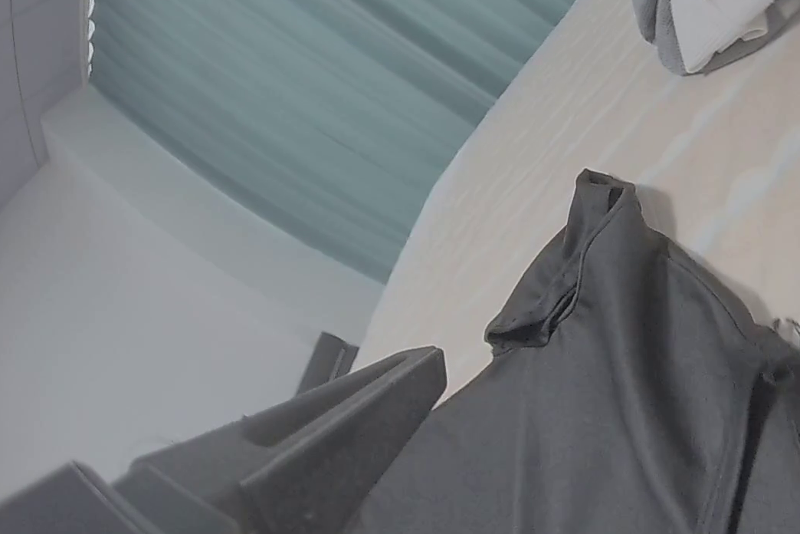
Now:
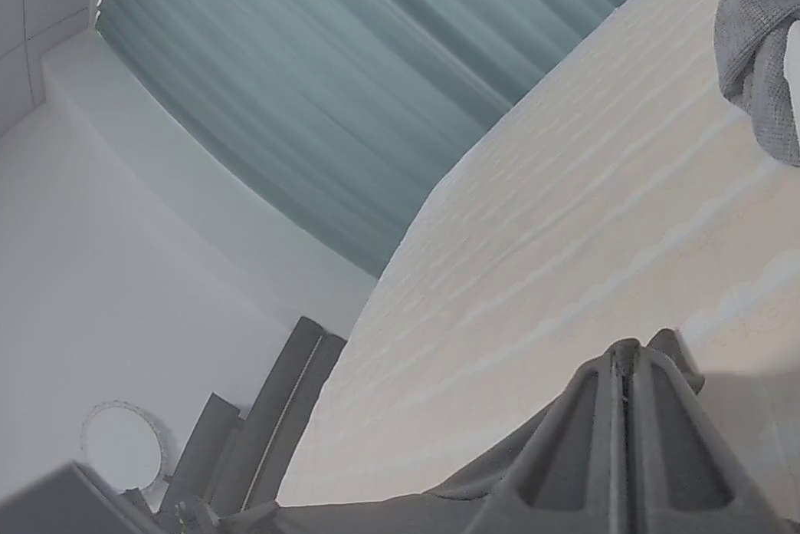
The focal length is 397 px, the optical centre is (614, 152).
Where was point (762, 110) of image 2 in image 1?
[661, 38]
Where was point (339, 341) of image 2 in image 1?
[356, 348]
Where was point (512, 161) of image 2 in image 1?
[497, 143]
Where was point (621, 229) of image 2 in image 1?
[574, 161]
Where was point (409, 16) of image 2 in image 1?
[390, 28]
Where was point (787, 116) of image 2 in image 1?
[673, 36]
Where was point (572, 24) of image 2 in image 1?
[544, 15]
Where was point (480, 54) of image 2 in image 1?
[461, 55]
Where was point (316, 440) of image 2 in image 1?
hidden
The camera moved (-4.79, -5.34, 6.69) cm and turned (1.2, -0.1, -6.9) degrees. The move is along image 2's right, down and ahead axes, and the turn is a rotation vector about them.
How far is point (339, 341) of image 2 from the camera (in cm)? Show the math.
Same point in image 1: (356, 348)
Lens distortion: too large to triangulate
Depth ≈ 185.9 cm
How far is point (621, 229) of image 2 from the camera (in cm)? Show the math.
Same point in image 1: (574, 161)
Lens distortion: small
Without the rotation = (574, 161) rotated by (-1.2, 0.1, 6.9) degrees = (573, 164)
Parallax in y = 164 - 229 = -65 px
Pixels from centre = 164 - 152 = 12 px
Depth = (focal length × move down - pixels from centre × move ahead) / parallax = (397 × (-5.34) - 12 × 6.69) / (-65) = (-2119.98 - 80.28) / (-65) = -2200.26 / (-65) = 33.9 cm
